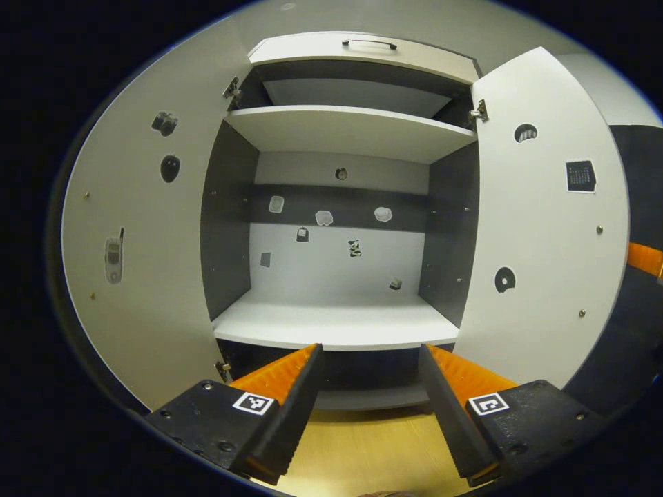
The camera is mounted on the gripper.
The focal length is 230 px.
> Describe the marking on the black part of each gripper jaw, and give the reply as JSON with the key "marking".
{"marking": "a square black and white fiducial marker"}
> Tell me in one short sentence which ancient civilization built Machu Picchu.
The Inca civilization built Machu Picchu.
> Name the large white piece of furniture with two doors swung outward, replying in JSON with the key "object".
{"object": "cabinet"}
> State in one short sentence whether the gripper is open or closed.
The gripper is open.
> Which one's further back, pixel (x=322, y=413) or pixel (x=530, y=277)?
Pixel (x=322, y=413)
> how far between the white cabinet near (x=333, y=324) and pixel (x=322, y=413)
~33.1 cm
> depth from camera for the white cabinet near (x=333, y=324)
~39.8 cm
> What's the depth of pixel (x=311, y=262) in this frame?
~58.0 cm
